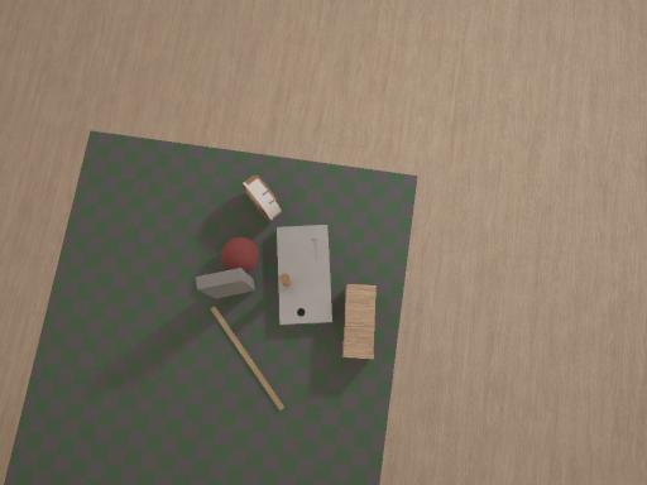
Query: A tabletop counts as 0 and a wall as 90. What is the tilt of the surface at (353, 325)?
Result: 0 deg
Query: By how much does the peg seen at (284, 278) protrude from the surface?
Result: 0.056 metres
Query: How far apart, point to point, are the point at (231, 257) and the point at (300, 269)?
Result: 0.125 metres
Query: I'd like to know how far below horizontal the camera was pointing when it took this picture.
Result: 79 deg
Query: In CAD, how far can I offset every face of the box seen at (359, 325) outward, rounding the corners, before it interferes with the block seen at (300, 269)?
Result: 0.021 metres
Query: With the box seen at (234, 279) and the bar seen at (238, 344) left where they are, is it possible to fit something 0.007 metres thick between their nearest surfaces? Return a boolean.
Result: true
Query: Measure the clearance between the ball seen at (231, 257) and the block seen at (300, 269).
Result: 0.033 metres
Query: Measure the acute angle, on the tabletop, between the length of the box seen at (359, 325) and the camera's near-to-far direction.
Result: 8 deg
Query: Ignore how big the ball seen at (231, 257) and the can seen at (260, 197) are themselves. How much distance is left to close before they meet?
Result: 0.047 metres
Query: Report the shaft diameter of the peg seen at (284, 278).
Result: 0.017 metres
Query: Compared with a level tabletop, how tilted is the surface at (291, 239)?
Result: 0 deg
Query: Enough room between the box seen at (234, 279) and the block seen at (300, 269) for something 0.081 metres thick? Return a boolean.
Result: false
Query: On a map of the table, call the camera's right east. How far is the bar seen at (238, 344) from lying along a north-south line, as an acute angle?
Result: 32 deg
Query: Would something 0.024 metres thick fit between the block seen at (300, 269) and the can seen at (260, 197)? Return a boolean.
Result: false
